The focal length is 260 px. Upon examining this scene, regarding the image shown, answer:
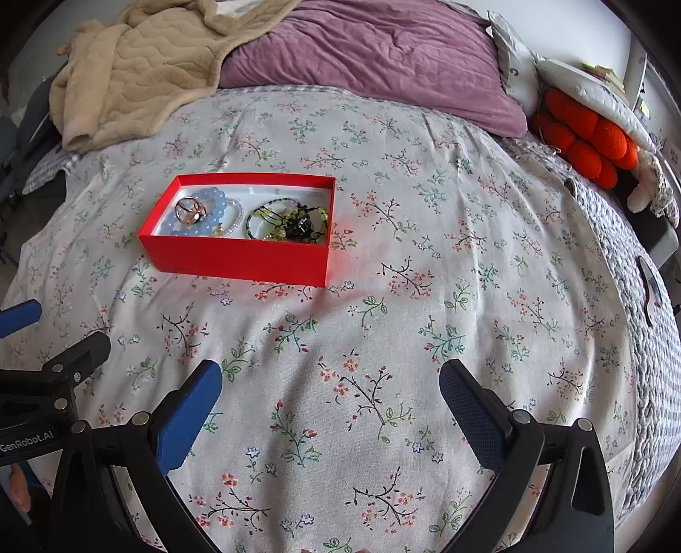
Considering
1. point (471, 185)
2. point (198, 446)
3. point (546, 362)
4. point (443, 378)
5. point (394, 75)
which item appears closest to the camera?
point (443, 378)

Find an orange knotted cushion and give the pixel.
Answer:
(588, 136)

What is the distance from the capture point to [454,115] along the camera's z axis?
48.7 cm

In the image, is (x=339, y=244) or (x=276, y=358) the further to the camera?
(x=339, y=244)

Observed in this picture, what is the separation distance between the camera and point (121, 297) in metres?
0.20

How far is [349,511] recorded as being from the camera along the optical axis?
0.13 meters

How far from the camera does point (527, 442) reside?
0.156ft

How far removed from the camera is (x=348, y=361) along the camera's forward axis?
19.8 centimetres

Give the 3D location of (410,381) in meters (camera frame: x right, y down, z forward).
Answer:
(0.061, 0.075, 0.192)

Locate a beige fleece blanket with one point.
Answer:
(141, 72)

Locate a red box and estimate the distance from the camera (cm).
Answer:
(238,260), 21.4 cm

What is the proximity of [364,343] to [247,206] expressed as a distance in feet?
0.56

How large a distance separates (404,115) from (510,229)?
278 millimetres

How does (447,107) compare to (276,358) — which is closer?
(276,358)

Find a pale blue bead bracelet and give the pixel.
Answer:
(213,198)

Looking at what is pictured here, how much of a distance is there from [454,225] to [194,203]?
0.29m

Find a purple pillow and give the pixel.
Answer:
(375, 55)

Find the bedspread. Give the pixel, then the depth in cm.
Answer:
(426, 277), 24.8 cm

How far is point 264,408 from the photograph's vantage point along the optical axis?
178mm

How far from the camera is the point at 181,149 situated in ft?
1.15

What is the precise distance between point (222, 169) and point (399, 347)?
319 mm

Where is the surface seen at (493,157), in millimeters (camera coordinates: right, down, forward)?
(273, -223, 346)

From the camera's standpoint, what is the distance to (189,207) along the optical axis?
0.23 meters
